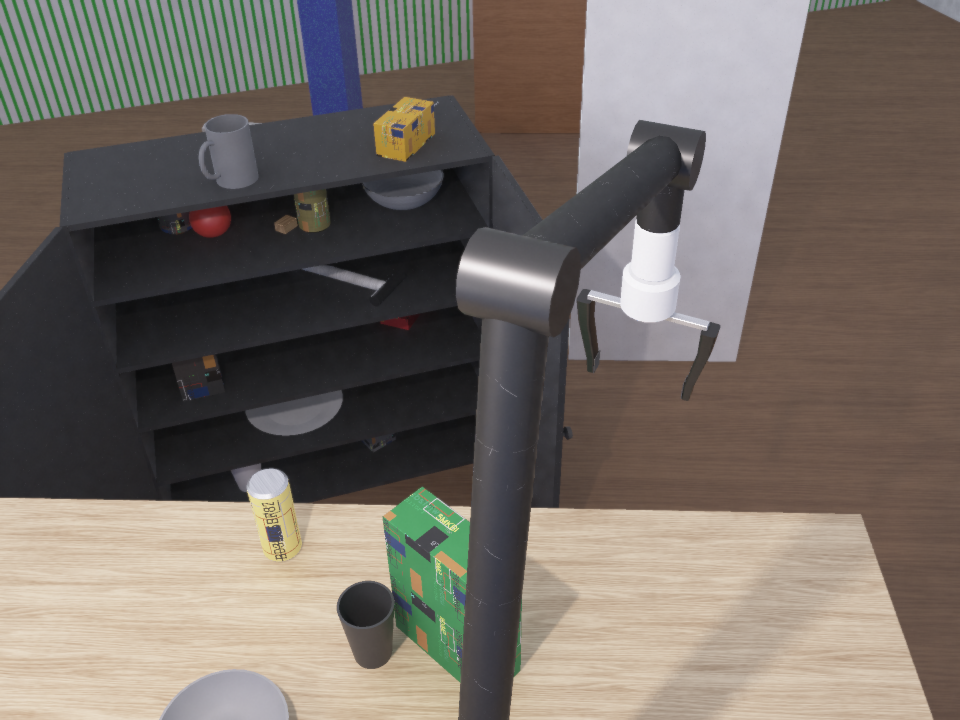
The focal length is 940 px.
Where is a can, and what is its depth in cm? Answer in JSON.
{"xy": [274, 514], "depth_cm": 120.4}
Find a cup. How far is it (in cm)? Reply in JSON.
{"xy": [366, 612], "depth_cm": 114.8}
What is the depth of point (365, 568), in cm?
125.8
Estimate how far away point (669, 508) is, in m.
2.243
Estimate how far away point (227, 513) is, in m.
1.337
